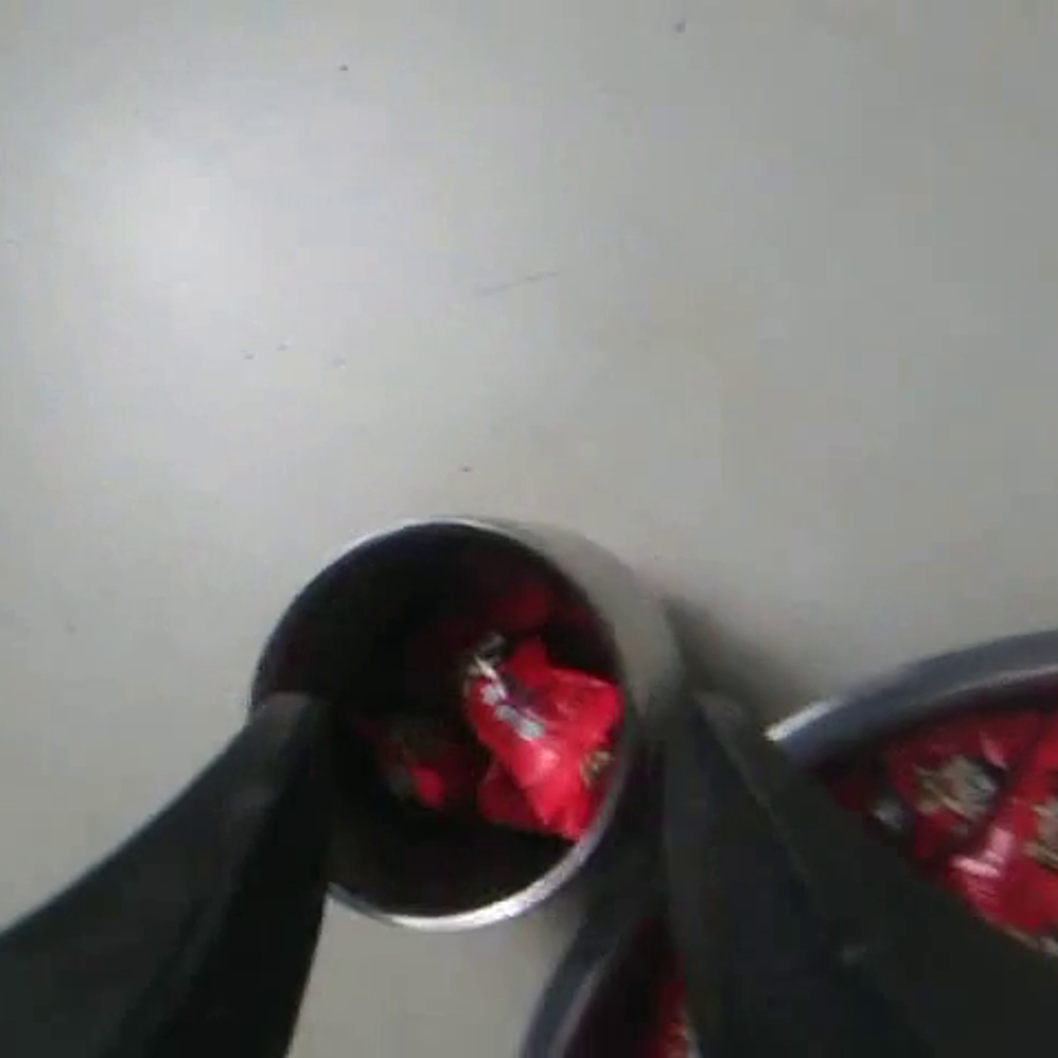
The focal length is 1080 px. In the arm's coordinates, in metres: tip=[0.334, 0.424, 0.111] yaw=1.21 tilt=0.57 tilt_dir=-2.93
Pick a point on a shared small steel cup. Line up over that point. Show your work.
Shared small steel cup: at (459, 532)
Where the gripper would land: (599, 728)
Error right in the picture: about -0.024 m
Error up in the picture: about 0.030 m
Picture right, in the arm's axes = (cos(yaw), sin(yaw)) = (cos(1.21), sin(1.21)) = (0.353, 0.936)
Picture up, in the arm's axes = (-sin(yaw), cos(yaw)) = (-0.936, 0.353)
Move = error right * picture right + error up * picture up = -0.024 * (0.353, 0.936) + 0.030 * (-0.936, 0.353) = (-0.037, -0.012) m
Target = tip + move = (0.334, 0.424) + (-0.037, -0.012) = (0.297, 0.412) m
Distance to move = sqrt((-0.037)^2 + (-0.012)^2) = 0.039 m
Already lined up (within 0.02 m)? 0.039 >= 0.02, so no
